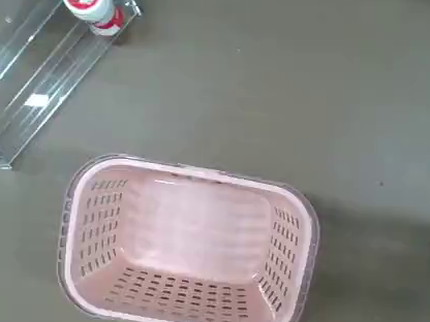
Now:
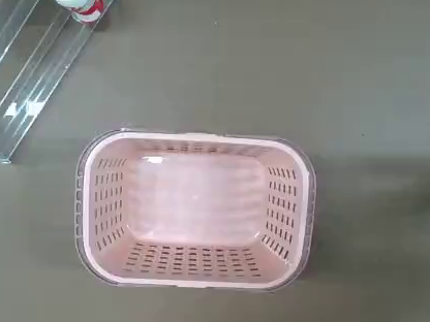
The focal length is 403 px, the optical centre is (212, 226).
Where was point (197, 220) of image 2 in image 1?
[194, 251]
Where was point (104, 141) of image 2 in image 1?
[99, 165]
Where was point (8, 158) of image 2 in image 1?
[9, 163]
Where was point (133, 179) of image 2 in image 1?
[134, 201]
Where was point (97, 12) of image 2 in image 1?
[115, 27]
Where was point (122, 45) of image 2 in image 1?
[139, 62]
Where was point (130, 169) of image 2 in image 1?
[131, 190]
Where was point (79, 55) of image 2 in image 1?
[93, 67]
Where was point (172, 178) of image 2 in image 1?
[173, 204]
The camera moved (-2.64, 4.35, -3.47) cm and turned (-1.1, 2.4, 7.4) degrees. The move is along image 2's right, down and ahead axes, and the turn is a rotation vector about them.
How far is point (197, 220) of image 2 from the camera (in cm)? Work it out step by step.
Same point in image 1: (194, 251)
Lens distortion: small
With the camera's turn undone = (194, 251) rotated by (1.1, -2.4, -7.4) degrees = (180, 247)
Shift in y = 247 - 220 = 27 px
Pixels from centre = 247 - 226 = 21 px
Depth = (focal length · move down - pixels from centre · move ahead) / shift = (403 · 4.35 - 21 · (-3.47)) / 27 = (1753.05 - (-72.87)) / 27 = 1825.92 / 27 = 67.6 cm
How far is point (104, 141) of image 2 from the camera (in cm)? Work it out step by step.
Same point in image 1: (99, 165)
Lens distortion: small
With the camera's turn undone = (99, 165) rotated by (1.1, -2.4, -7.4) degrees = (73, 173)
Shift in y = 173 - 141 = 32 px
Pixels from centre = 173 - 226 = -53 px
Depth = (focal length · move down - pixels from centre · move ahead) / shift = (403 · 4.35 - (-53) · (-3.47)) / 32 = (1753.05 - 183.91) / 32 = 1569.14 / 32 = 49.0 cm
